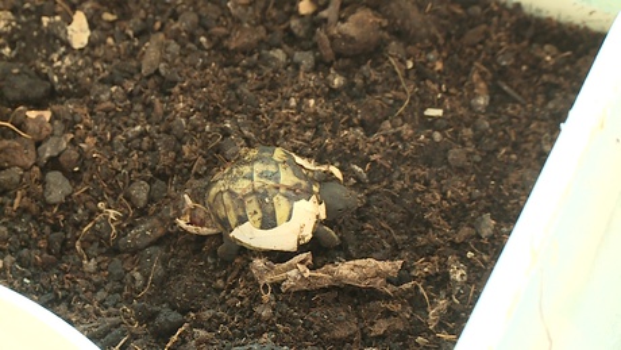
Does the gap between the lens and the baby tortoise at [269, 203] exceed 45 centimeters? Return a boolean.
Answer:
False
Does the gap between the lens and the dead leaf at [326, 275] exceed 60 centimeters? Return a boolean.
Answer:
False
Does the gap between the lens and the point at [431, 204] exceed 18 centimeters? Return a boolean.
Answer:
True
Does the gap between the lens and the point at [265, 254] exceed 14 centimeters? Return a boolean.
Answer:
True
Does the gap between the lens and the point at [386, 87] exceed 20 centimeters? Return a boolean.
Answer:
True
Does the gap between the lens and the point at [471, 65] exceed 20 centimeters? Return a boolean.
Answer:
True
